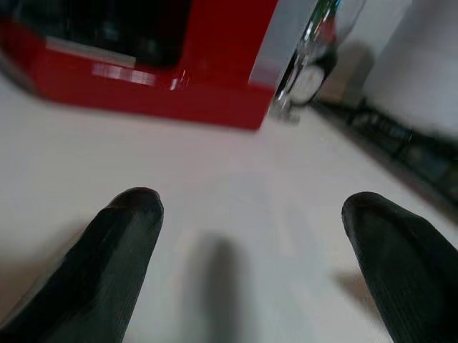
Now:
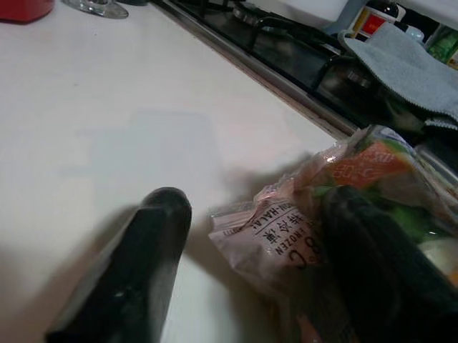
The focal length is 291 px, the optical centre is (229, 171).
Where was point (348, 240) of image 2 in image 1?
on the gripper
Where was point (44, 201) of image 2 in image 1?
[318, 265]
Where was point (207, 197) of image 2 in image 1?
hidden
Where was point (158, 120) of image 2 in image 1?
hidden
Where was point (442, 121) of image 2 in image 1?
out of view
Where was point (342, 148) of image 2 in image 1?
out of view
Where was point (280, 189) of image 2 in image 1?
out of view
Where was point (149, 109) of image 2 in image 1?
hidden
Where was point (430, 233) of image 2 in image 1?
out of view
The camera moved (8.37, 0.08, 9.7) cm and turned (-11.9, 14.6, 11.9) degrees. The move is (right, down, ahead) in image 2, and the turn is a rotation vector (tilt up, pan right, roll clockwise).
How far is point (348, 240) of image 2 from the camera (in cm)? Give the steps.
Match in image 1: it moves with the camera, so can't triangulate
Estimated depth ≈ 7.8 cm
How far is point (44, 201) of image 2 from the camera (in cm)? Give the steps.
Match in image 1: (318, 265)
Lens distortion: small
Without the rotation = (318, 265) rotated by (11.9, -14.6, -11.9) degrees = (249, 188)
Parallax in x = 249 − 44 = 205 px
Pixels from centre = 249 − 229 = 20 px
Depth = (focal length × move right − pixels from centre × move ahead) / parallax = (291 × 8.37 − 20 × 9.7) / 205 = (2435.67 − 194) / 205 = 2241.67 / 205 = 10.9 cm
